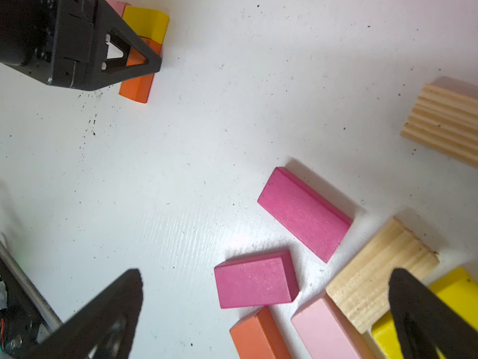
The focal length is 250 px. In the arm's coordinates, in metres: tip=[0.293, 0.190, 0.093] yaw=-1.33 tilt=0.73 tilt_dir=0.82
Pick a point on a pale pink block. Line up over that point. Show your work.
Pale pink block: pixel (334, 343)
Spot straight below the gripper: (312, 243)
Offset right in the image ~ 0.013 m
Offset up in the image ~ -0.053 m
Image right, in the arm's axes = (cos(yaw), sin(yaw)) = (cos(-1.33), sin(-1.33)) = (0.238, -0.971)
Image up, in the arm's axes = (-sin(yaw), cos(yaw)) = (0.971, 0.238)
Move = offset right * image right + offset up * image up = 0.013 * (0.238, -0.971) + (-0.053) * (0.971, 0.238) = (-0.048, -0.025) m
Target = tip + move = (0.293, 0.190) + (-0.048, -0.025) = (0.245, 0.165) m
Distance to move = sqrt((-0.048)**2 + (-0.025)**2) = 0.054 m
Lined up already (within 0.02 m)? 0.054 >= 0.02, so no
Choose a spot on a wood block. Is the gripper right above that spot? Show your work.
Wood block: pixel (357, 289)
Spot straight below the gripper: (312, 243)
Offset right in the image ~ 0.026 m
Offset up in the image ~ -0.022 m
Image right, in the arm's axes = (cos(yaw), sin(yaw)) = (cos(-1.33), sin(-1.33)) = (0.238, -0.971)
Image up, in the arm's axes = (-sin(yaw), cos(yaw)) = (0.971, 0.238)
Move = offset right * image right + offset up * image up = 0.026 * (0.238, -0.971) + (-0.022) * (0.971, 0.238) = (-0.015, -0.030) m
Target = tip + move = (0.293, 0.190) + (-0.015, -0.030) = (0.278, 0.160) m
Distance to move = sqrt((-0.015)**2 + (-0.030)**2) = 0.034 m
Lined up (within 0.02 m)? 0.034 >= 0.02, so no
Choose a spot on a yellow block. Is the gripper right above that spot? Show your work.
Yellow block: pixel (455, 289)
Spot straight below the gripper: (312, 243)
Offset right in the image ~ 0.074 m
Offset up in the image ~ -0.013 m
Image right, in the arm's axes = (cos(yaw), sin(yaw)) = (cos(-1.33), sin(-1.33)) = (0.238, -0.971)
Image up, in the arm's axes = (-sin(yaw), cos(yaw)) = (0.971, 0.238)
Move = offset right * image right + offset up * image up = 0.074 * (0.238, -0.971) + (-0.013) * (0.971, 0.238) = (0.005, -0.075) m
Target = tip + move = (0.293, 0.190) + (0.005, -0.075) = (0.298, 0.115) m
Distance to move = sqrt(0.005**2 + (-0.075)**2) = 0.075 m
Lined up (within 0.02 m)? 0.075 >= 0.02, so no
